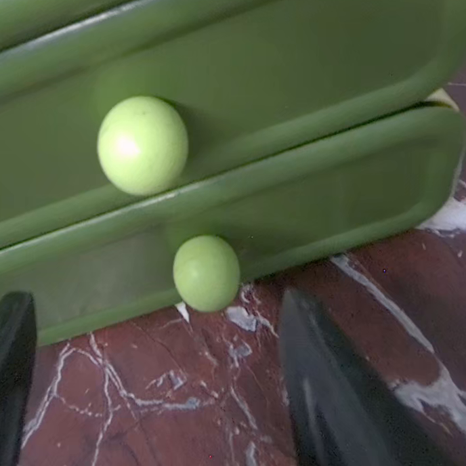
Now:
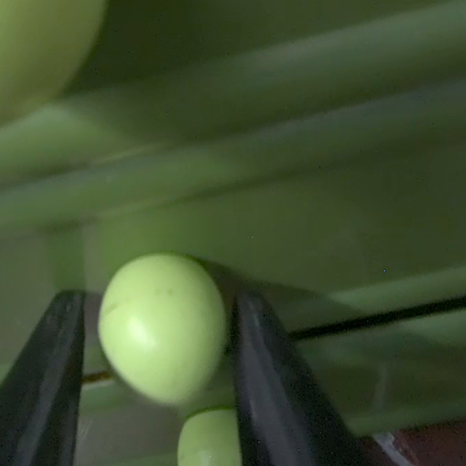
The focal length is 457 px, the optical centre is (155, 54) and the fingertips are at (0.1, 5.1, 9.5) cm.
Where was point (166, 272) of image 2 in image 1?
[140, 104]
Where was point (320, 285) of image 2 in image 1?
[258, 119]
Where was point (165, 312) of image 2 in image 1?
[134, 121]
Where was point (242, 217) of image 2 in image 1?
[191, 60]
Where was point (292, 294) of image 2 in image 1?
[239, 129]
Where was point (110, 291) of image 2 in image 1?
[103, 124]
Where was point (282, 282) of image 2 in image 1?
[230, 118]
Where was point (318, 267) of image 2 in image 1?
[253, 102]
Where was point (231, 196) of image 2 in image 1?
[180, 40]
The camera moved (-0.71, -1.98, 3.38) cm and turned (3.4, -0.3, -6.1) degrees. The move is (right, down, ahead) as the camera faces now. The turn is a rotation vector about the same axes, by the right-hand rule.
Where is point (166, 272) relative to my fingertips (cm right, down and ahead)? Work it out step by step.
In image 1: (140, 104)
Lens distortion: small
Corrected for the turn = (140, 104) rotated by (-3.4, 0.3, 6.1) degrees = (136, 130)
Shift in y = 130 - 272 = -142 px
Pixels from centre = 130 - 54 = 76 px
Depth = (focal length · move down - pixels from centre · move ahead) / shift = (457 · (-1.98) - 76 · 3.38) / (-142) = (-904.86 - 256.88) / (-142) = -1161.74 / (-142) = 8.2 cm
Right of the camera ≈ 0.2 cm
Down from the camera ≈ 3.6 cm
From the fingertips = (right, down, depth) - fingertips = (0.2, 3.6, 8.2) - (0.1, 5.1, 9.5) = (0.1, -1.5, -1.3) cm
Is that point where the fingertips would close? no
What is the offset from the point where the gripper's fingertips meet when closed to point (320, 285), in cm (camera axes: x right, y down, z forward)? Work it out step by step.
In image 1: (258, 119)
Lens distortion: small
Corrected for the turn = (258, 119) rotated by (-3.4, 0.3, 6.1) degrees = (253, 158)
Shift in y = 158 - 285 = -127 px
Pixels from centre = 158 - 54 = 104 px
Depth = (focal length · move down - pixels from centre · move ahead) / shift = (457 · (-1.98) - 104 · 3.38) / (-127) = (-904.86 - 351.52) / (-127) = -1256.38 / (-127) = 9.9 cm
Right of the camera ≈ 3.6 cm
Down from the camera ≈ 4.7 cm
From the fingertips = (right, down, depth) - fingertips = (3.6, 4.7, 9.9) - (0.1, 5.1, 9.5) = (3.5, -0.4, 0.4) cm
Is that point where the fingertips would close? maybe
